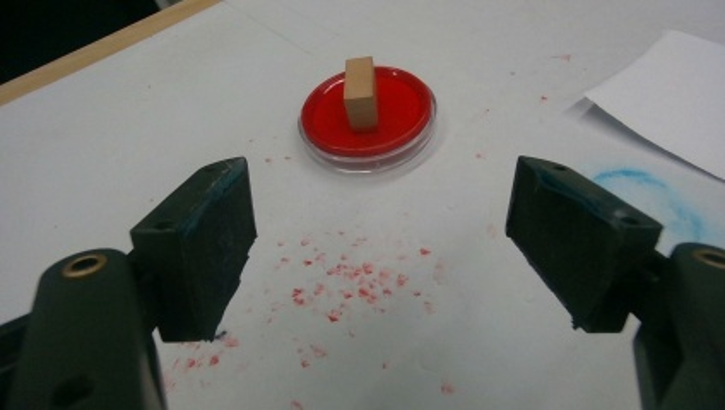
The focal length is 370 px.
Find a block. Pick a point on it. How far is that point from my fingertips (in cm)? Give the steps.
Where the fingertips would meet: pixel (379, 189), depth ~ 10.8 cm
Block: pixel (361, 93), depth ~ 18.6 cm
Ahead = object depth - fingertip depth = 18.6 - 10.8 = 7.8 cm
Right of the fingertips ~ -0.5 cm
Down from the fingertips ~ -5.2 cm
Straight-line distance = sqrt(ahead**2 + right**2 + down**2) = sqrt(7.8**2 + (-0.5)**2 + (-5.2)**2) = 9.4 cm
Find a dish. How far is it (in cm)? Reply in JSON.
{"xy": [402, 111], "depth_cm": 20.9}
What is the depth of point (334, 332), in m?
0.154
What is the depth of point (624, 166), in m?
0.182
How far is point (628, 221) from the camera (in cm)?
7.4
